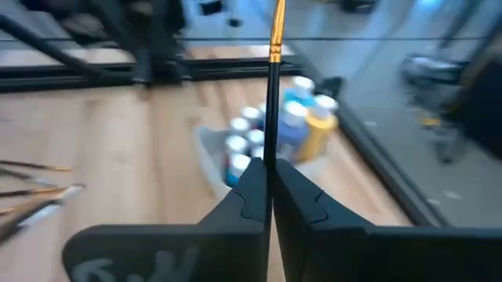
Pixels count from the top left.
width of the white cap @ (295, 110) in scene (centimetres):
2.6
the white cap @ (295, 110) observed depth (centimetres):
32.7
